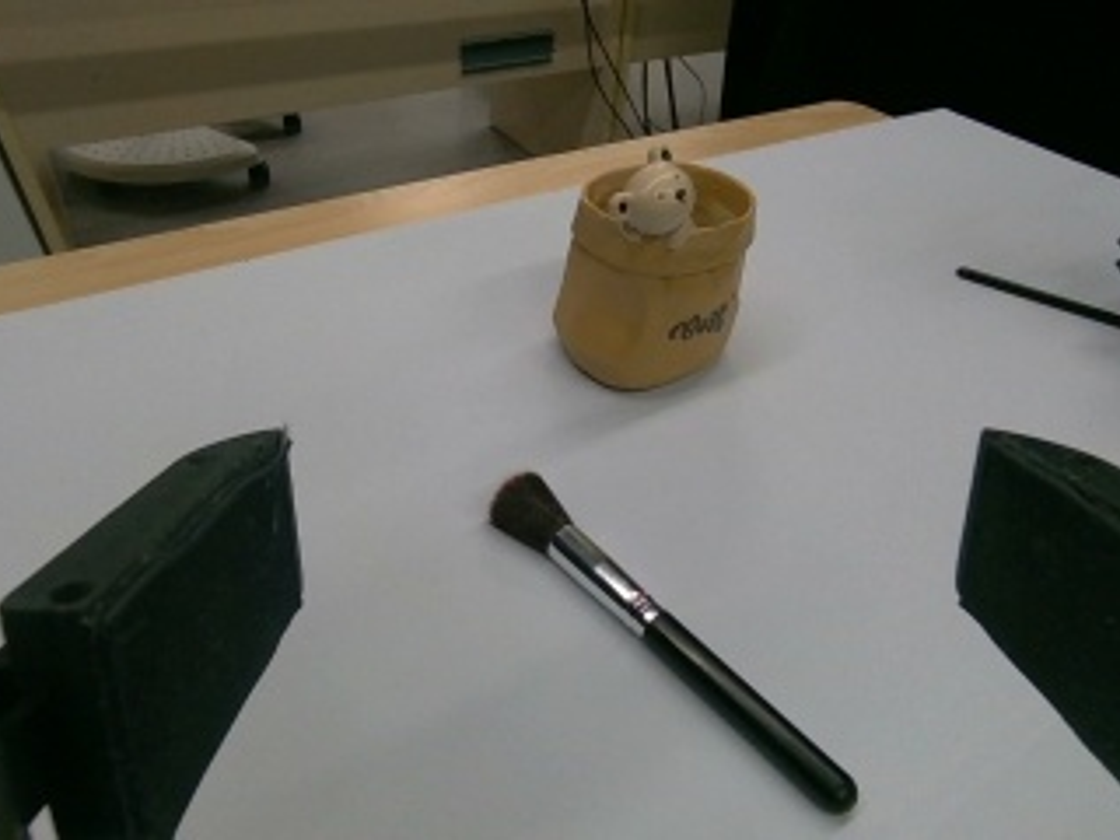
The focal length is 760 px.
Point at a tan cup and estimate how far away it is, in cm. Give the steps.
Position in the image: (649, 295)
Endpoints: (569, 258), (737, 293)
Size in the image = √((737 − 569)² + (293 − 258)²) = 172 px
Physical size ≈ 7.5 cm
Depth = focal length × physical size / size in the image = 760 × 7.5 / 172 = 33.1 cm
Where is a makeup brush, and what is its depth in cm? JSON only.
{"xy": [526, 516], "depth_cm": 27.0}
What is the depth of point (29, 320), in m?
0.369
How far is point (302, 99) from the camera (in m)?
1.409
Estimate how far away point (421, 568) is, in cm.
26.6
